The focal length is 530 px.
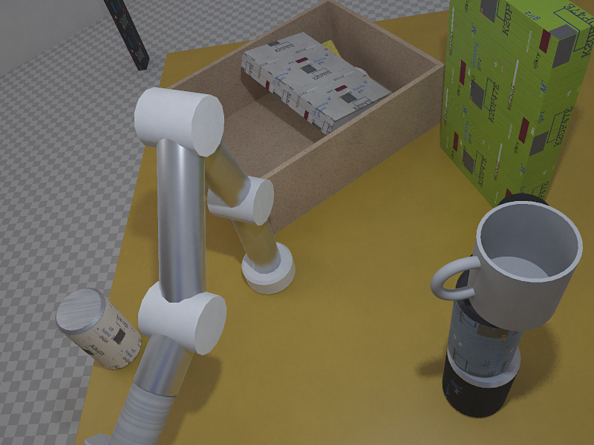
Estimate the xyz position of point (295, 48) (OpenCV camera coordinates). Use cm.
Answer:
(-0.3, -30.0, 90.9)

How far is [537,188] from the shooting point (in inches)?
28.04

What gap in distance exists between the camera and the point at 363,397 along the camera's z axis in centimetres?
65.7

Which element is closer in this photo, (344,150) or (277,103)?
(344,150)

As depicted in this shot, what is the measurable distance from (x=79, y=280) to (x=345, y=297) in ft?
4.474

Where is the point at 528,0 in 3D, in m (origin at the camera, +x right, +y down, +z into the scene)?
(0.247, -0.237, 0.562)

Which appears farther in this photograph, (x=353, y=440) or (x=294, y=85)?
(x=294, y=85)

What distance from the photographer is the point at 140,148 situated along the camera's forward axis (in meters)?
2.189

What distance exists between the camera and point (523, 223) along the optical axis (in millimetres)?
435

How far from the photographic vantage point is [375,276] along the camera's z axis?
757mm

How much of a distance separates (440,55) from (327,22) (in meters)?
0.230

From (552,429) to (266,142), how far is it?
62.7cm

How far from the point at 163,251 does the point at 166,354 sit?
9.4 cm

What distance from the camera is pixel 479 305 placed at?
441 millimetres

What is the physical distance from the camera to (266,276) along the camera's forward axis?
29.38 inches

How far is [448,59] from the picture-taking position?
739 mm
